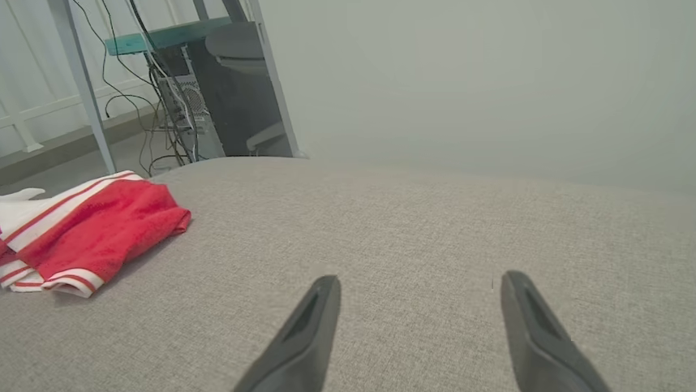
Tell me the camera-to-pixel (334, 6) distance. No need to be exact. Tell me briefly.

690mm.

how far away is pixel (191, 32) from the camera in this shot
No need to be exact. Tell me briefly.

Close to 1158mm.

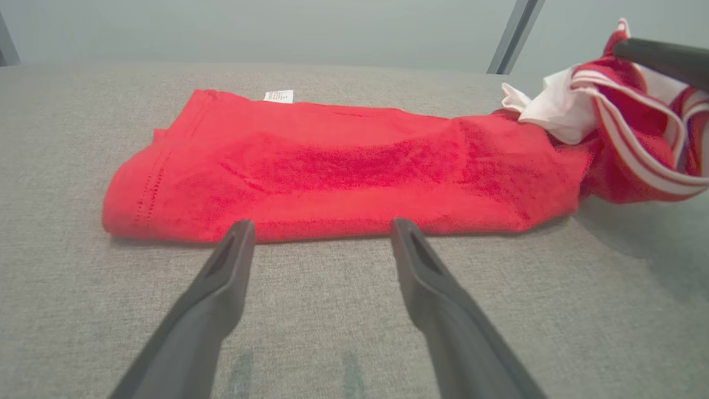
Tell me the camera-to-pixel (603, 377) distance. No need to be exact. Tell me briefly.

177mm.

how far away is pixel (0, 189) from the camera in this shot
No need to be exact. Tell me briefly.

Close to 184mm.

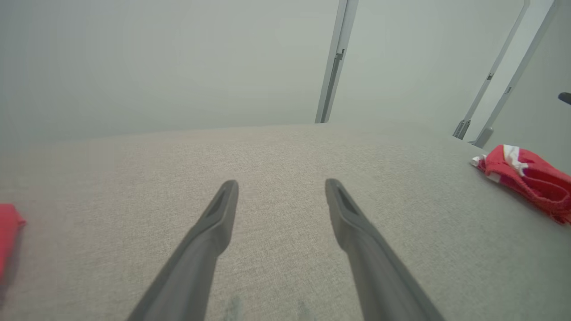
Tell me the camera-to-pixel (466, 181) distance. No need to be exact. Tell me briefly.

324mm.

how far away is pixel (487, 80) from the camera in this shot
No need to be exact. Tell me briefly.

Close to 1020mm.

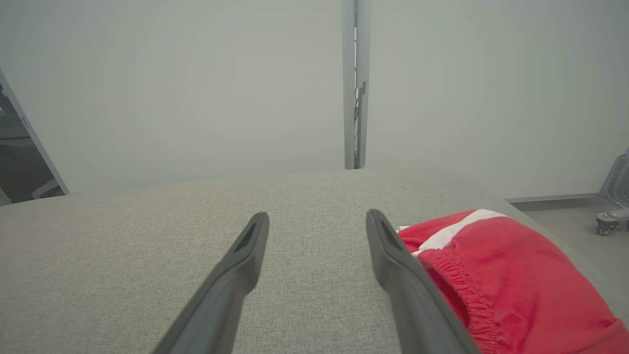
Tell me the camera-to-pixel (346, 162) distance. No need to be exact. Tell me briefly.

754mm.

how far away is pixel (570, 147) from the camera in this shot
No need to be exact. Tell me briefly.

Close to 704mm.

